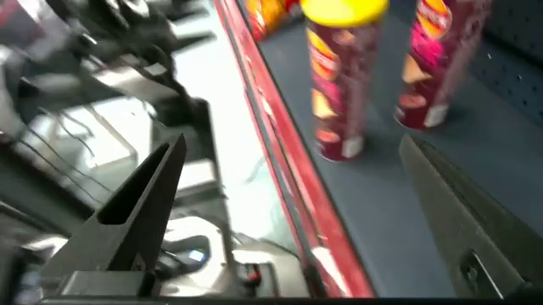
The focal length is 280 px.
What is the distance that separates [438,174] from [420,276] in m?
0.266

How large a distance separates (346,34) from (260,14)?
0.405 meters

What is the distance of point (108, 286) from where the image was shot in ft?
0.203

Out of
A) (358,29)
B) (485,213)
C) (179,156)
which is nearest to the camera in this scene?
(485,213)

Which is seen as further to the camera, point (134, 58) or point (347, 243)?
point (134, 58)

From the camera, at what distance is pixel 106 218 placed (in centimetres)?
8.3

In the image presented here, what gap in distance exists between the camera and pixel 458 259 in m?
0.084

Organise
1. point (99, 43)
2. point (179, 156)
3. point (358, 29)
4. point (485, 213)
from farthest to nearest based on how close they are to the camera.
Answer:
1. point (99, 43)
2. point (358, 29)
3. point (179, 156)
4. point (485, 213)

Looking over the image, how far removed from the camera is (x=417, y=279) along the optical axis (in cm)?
30.1

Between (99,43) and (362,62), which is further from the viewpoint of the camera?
(99,43)

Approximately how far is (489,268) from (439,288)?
0.911 feet

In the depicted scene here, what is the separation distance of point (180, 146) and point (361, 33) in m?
0.205

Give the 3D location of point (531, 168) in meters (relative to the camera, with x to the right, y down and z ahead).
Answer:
(0.326, 0.020, 0.343)

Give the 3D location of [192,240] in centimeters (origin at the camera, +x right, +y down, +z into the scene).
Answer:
(-13.8, 15.7, 49.3)

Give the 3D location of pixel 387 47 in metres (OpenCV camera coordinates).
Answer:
(0.213, -0.191, 0.502)

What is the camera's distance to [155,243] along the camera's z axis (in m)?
0.094

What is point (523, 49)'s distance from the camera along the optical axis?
366 mm

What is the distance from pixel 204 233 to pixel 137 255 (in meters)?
0.434

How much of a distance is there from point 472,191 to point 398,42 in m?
0.500

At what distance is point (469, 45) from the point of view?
0.282 metres

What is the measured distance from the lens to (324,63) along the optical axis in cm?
28.1

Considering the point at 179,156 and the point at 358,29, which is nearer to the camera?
the point at 179,156

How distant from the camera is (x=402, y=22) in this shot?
1.768 ft
